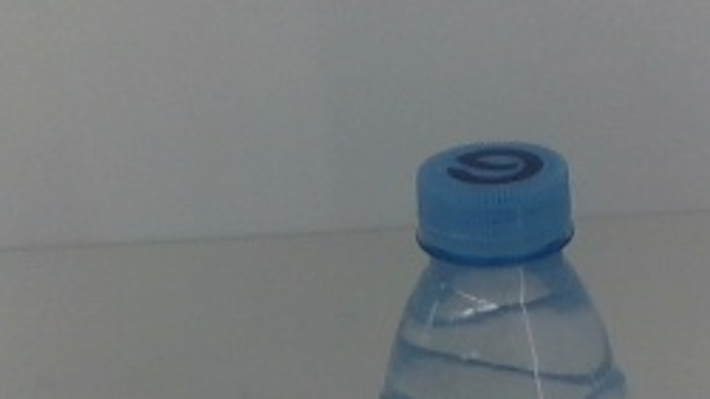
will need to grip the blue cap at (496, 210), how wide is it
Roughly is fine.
Approximately 3 cm.
